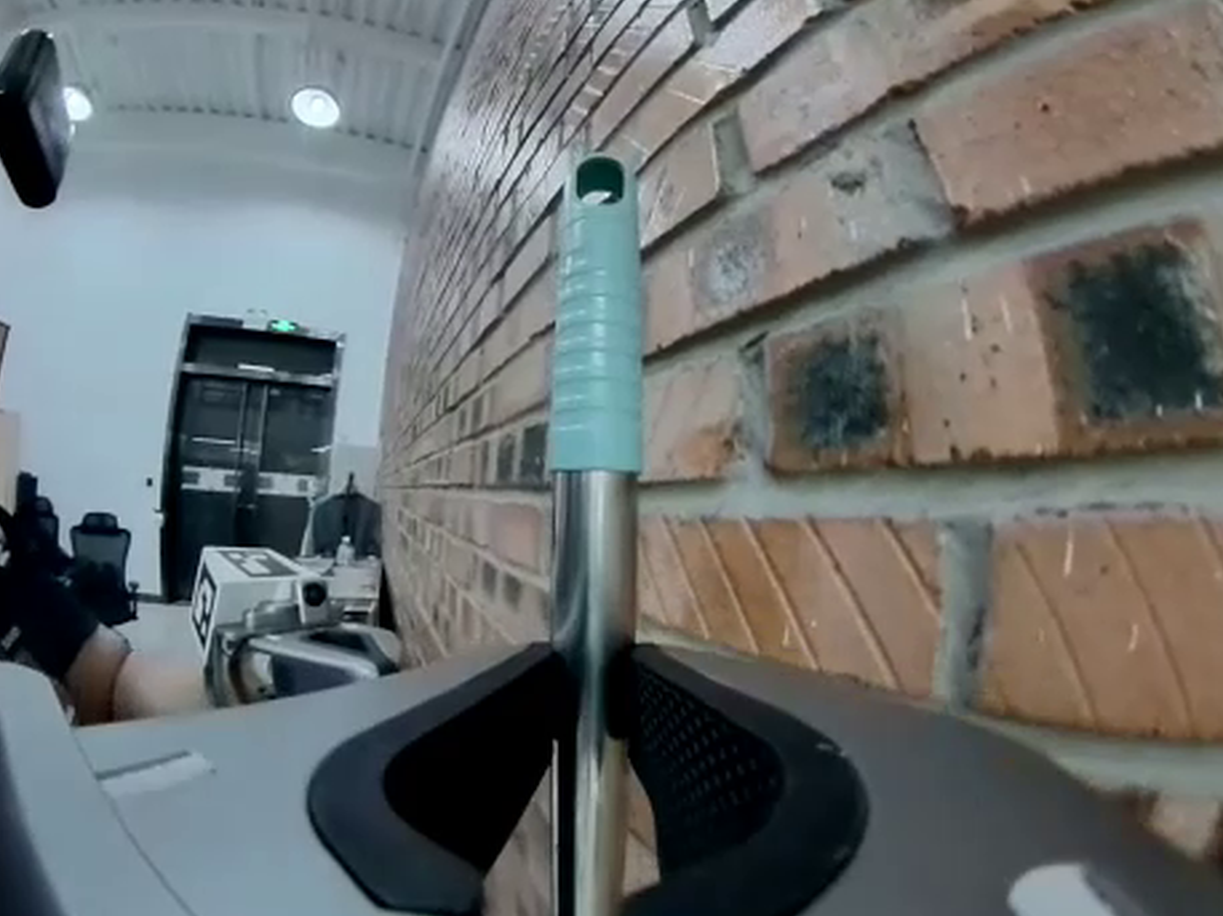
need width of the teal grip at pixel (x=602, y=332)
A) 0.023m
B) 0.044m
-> A)
